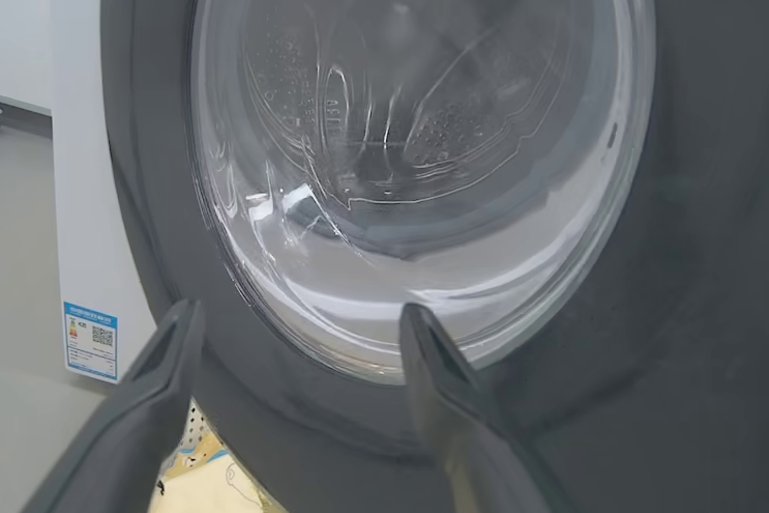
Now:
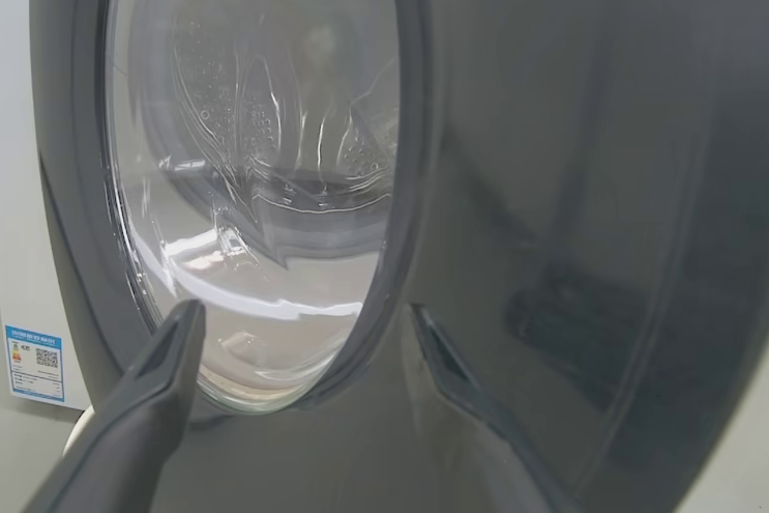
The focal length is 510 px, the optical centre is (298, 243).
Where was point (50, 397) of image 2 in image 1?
[103, 374]
